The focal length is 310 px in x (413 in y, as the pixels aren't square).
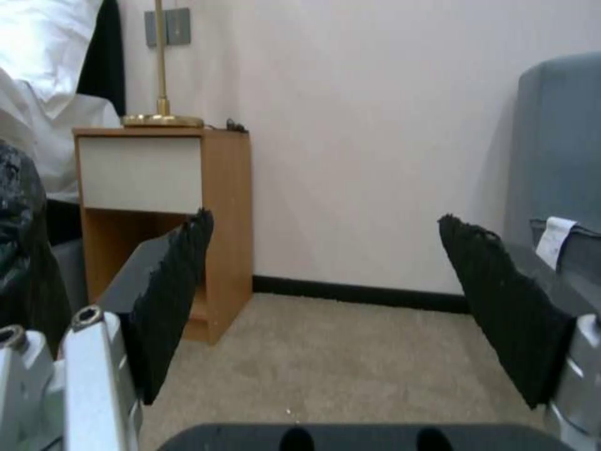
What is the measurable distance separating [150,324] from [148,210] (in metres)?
0.827

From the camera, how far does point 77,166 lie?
837 millimetres

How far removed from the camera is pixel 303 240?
1.094 m

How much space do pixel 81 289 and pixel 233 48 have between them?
0.768 meters

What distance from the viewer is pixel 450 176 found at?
3.177 feet

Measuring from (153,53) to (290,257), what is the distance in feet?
2.477

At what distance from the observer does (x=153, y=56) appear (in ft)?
3.646

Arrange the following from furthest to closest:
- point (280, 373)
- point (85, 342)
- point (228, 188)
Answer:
1. point (228, 188)
2. point (280, 373)
3. point (85, 342)

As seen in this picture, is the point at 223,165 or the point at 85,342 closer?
the point at 85,342

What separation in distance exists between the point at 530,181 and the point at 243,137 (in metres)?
0.834

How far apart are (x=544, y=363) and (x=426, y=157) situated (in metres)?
0.981

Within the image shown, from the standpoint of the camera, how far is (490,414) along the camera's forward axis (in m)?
0.638

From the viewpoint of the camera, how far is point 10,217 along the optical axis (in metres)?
0.200

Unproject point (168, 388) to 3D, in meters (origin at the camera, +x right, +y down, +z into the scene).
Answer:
(-0.304, 0.278, 0.696)

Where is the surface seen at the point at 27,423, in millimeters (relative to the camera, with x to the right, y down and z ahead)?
(-59, 32, 65)

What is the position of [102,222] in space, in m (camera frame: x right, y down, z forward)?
(-0.598, -0.010, 0.910)

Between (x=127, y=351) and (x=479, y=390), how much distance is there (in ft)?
2.671

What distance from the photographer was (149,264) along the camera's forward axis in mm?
90

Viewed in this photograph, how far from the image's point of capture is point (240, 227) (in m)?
1.009

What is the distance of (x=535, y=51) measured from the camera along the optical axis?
87.5 cm

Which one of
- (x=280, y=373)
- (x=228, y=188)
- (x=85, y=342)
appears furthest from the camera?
(x=228, y=188)

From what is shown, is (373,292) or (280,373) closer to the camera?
(280,373)
